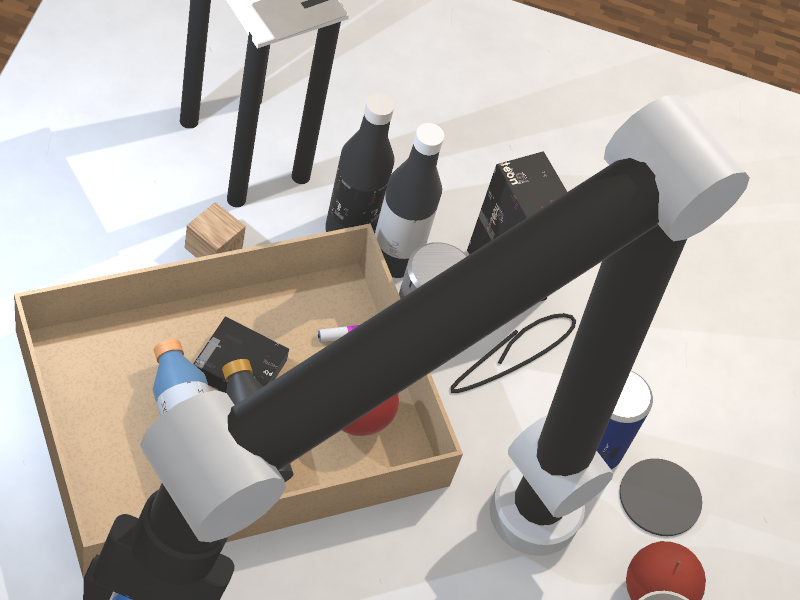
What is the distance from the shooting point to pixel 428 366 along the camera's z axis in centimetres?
125.4

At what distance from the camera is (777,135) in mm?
2208

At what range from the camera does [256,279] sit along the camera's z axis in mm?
1946

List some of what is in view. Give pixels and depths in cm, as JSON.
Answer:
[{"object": "bottle", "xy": [363, 169], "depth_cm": 188.4}]

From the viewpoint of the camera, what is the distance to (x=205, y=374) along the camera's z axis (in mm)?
1859

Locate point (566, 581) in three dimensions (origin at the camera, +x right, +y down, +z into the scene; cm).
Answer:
(17.6, 29.7, 182.1)

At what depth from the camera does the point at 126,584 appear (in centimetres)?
134.6

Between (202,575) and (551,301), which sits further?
(551,301)

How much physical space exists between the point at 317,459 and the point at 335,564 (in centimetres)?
12.1

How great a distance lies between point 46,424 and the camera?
1.77 m

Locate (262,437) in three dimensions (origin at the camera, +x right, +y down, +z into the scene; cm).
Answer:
(-9.8, 9.8, 122.8)

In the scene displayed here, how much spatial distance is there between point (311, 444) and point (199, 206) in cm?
80.6

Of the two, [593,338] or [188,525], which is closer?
[188,525]

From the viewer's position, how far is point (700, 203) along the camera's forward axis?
1.26 metres

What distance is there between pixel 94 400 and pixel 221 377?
0.449ft

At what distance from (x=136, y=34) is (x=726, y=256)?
0.77 m

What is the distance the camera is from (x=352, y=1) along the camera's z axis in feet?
7.26
